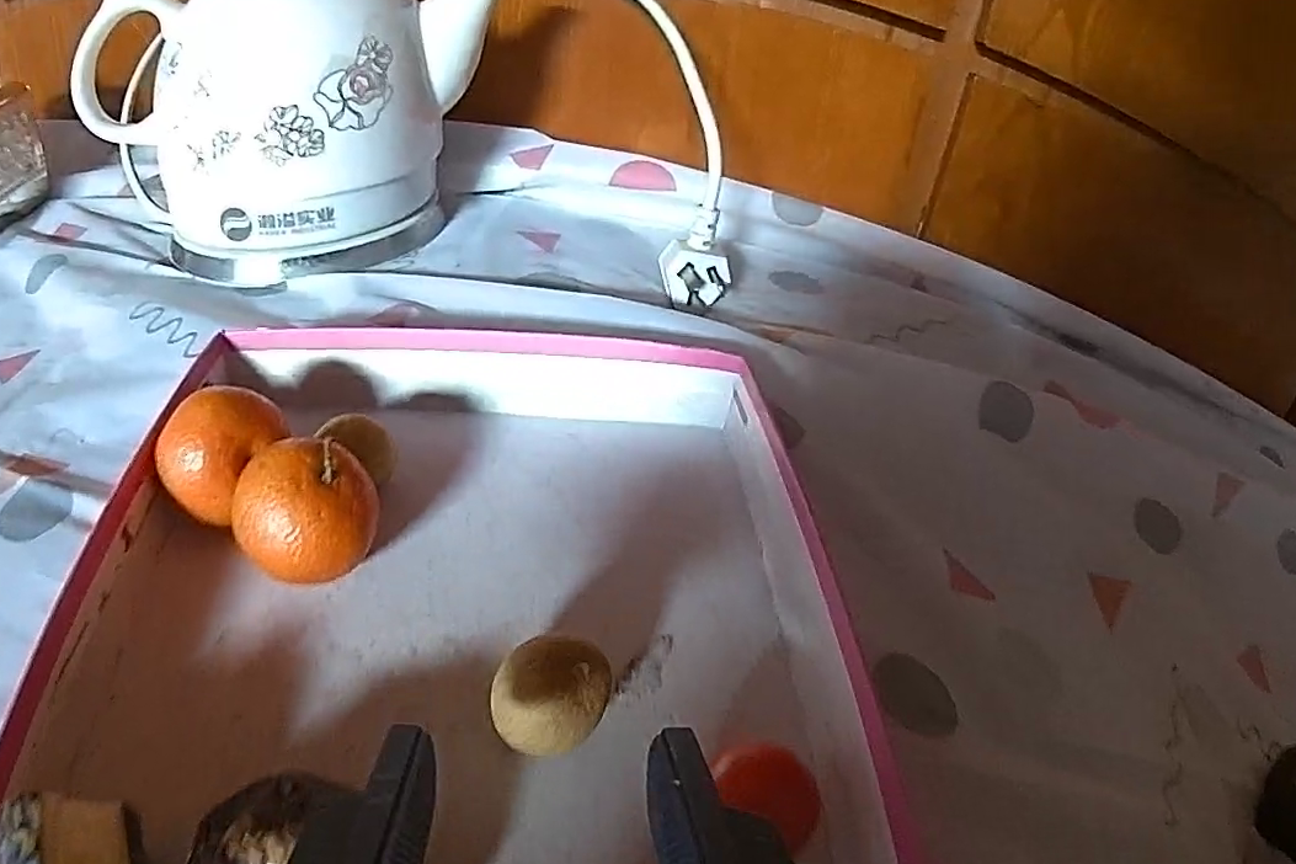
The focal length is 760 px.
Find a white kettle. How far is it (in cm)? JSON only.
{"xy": [307, 85], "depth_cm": 26.8}
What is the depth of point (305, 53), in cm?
26.1
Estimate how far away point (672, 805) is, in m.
0.099
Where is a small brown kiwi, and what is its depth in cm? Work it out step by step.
Location: (553, 686)
Edges: (519, 752), (576, 639)
Apparent size = √((576 − 519)² + (752 − 639)²) = 127 px
Actual size ≈ 2.7 cm
Depth = focal length × actual size ÷ apparent size = 760 × 2.7 ÷ 127 = 16.2 cm
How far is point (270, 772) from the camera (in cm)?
15.9
